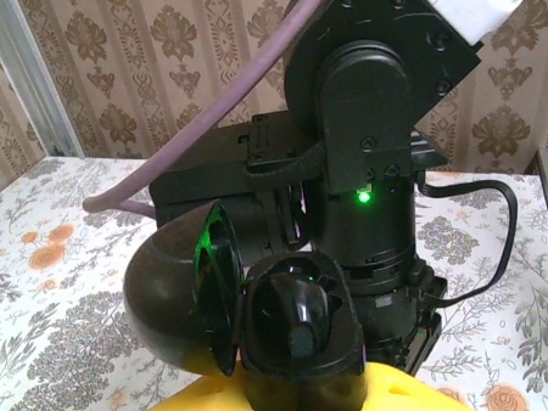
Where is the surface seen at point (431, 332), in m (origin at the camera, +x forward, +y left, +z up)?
(0.274, -0.094, -0.075)

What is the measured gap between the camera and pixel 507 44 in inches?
20.62

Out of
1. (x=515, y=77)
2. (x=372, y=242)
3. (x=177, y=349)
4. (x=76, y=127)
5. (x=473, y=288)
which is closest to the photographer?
(x=177, y=349)

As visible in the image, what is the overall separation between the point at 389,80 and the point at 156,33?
1.841 feet

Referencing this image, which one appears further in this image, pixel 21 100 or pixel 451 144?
pixel 21 100

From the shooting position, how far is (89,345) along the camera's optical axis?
0.426m

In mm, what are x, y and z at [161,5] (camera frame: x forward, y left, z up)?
(629, 145, 260)

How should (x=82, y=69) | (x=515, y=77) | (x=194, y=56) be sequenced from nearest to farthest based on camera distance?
(x=515, y=77) → (x=194, y=56) → (x=82, y=69)

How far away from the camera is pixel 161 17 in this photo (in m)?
0.640

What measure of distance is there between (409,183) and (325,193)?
41 mm

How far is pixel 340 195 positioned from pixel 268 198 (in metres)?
0.033

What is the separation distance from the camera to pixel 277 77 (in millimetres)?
635

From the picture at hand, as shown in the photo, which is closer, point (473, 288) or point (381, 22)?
point (381, 22)

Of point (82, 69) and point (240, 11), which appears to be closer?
point (240, 11)

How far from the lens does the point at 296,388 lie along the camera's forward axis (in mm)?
69

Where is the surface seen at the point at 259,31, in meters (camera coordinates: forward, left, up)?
(0.606, 0.017, 0.220)

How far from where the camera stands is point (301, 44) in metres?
0.173

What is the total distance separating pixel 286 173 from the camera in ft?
0.677

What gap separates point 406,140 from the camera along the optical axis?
7.07 inches

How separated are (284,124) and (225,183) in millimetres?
42

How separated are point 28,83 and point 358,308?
0.697 metres

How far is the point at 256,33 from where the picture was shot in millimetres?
610

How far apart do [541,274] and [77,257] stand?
1.564 feet
